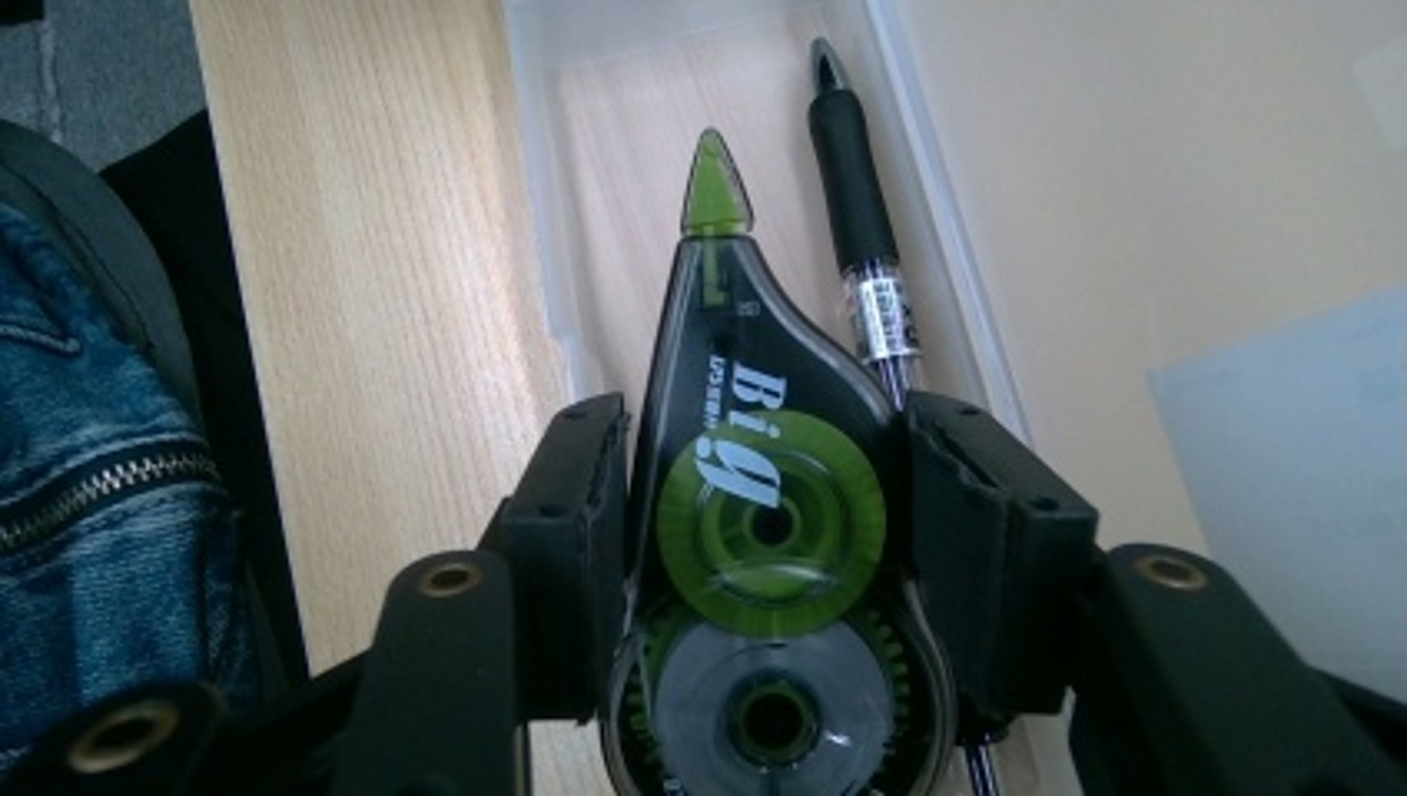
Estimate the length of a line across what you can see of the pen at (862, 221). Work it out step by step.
True size ~ 1.1 cm
Endpoints: (832, 228), (887, 216)
Size in the image = sqrt((887 - 832)**2 + (228 - 216)**2) = 56 px
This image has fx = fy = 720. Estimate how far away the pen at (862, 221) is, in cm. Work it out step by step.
Depth = focal length * true size / size in the image = 720 * 1.1 / 56 = 14.1 cm
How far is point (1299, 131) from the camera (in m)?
0.148
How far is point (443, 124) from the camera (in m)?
0.163
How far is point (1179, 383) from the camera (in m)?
0.138
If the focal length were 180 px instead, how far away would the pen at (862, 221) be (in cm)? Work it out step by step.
Depth = focal length * true size / size in the image = 180 * 1.1 / 56 = 3.5 cm
